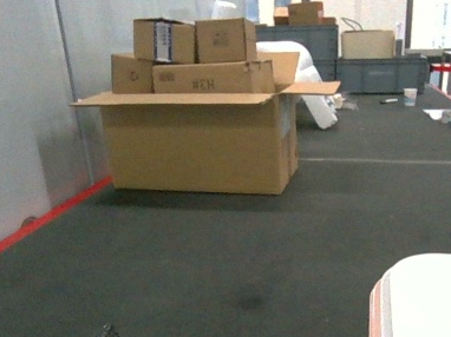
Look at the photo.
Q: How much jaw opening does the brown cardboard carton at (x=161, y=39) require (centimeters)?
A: about 9.4 centimeters
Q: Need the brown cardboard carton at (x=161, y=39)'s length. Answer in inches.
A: about 5.6 inches
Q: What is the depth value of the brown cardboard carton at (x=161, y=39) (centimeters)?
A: about 111.6 centimeters
